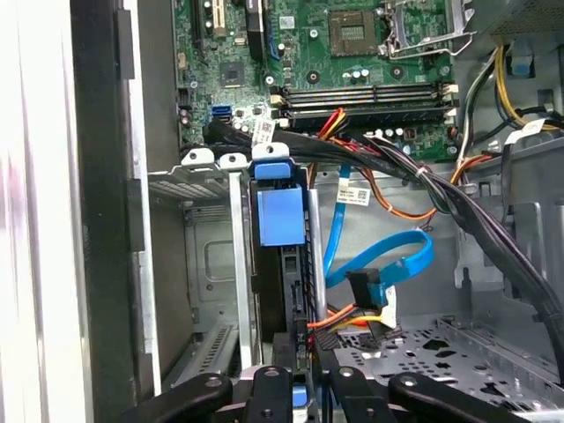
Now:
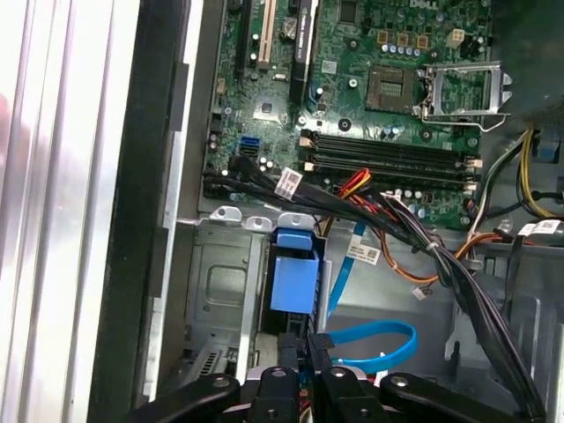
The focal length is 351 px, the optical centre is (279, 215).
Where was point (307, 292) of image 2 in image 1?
[296, 221]
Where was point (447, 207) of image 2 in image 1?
[431, 140]
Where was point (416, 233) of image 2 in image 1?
[402, 162]
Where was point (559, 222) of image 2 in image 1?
[544, 120]
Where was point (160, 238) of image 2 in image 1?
[133, 189]
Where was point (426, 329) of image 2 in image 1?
[434, 267]
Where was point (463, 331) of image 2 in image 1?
[470, 257]
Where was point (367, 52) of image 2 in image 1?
[323, 1]
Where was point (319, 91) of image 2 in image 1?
[281, 46]
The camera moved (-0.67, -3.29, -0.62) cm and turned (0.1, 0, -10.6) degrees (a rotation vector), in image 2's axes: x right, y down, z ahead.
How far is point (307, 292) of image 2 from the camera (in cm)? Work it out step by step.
Match in image 1: (296, 221)
Lens distortion: small
Corrected for the turn = (296, 221) rotated by (-0.1, 0, 10.6) degrees = (295, 225)
Disparity in y = 225 - 292 = -67 px
Pixels from centre = 225 - 215 = 10 px
Depth = (focal length * move down - pixels from centre * move ahead) / disparity = (351 * (-3.29) - 10 * (-0.62)) / (-67) = (-1154.79 - (-6.2)) / (-67) = -1148.59 / (-67) = 17.1 cm
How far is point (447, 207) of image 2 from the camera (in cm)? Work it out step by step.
Match in image 1: (431, 140)
Lens distortion: small
Corrected for the turn = (431, 140) rotated by (-0.1, 0, 10.6) degrees = (442, 170)
Disparity in y = 170 - 207 = -37 px
Pixels from centre = 170 - 215 = -45 px
Depth = (focal length * move down - pixels from centre * move ahead) / disparity = (351 * (-3.29) - (-45) * (-0.62)) / (-37) = (-1154.79 - 27.9) / (-37) = -1182.69 / (-37) = 32.0 cm
